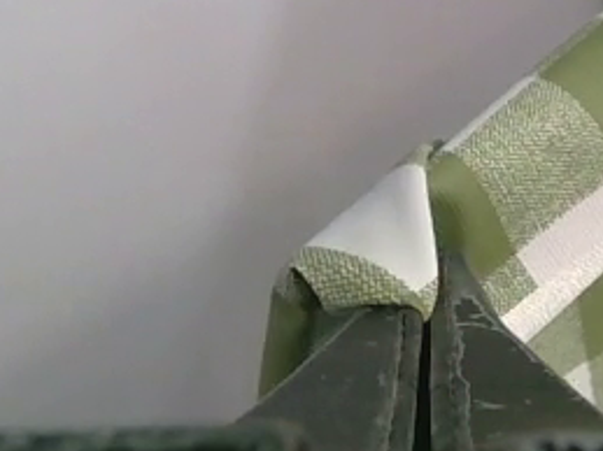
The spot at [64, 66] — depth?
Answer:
About 67.3 centimetres.
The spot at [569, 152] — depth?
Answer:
About 15.4 centimetres.
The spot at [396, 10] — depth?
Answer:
About 84.7 centimetres.
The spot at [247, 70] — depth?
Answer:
About 76.8 centimetres.
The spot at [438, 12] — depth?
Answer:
About 88.0 centimetres.
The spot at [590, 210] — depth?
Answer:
About 15.4 centimetres.
